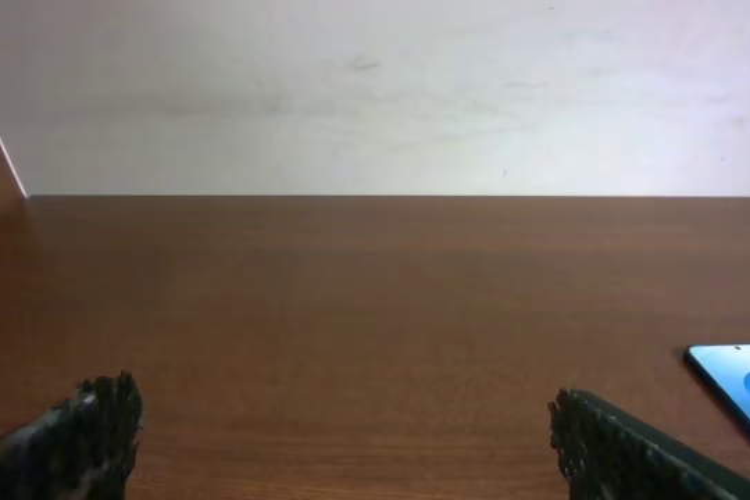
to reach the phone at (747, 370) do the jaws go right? yes
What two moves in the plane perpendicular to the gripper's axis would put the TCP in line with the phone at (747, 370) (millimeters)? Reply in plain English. Shift 281 millimetres to the right and 145 millimetres down.
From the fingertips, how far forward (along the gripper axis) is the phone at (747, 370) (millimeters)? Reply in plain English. Approx. 179 millimetres.
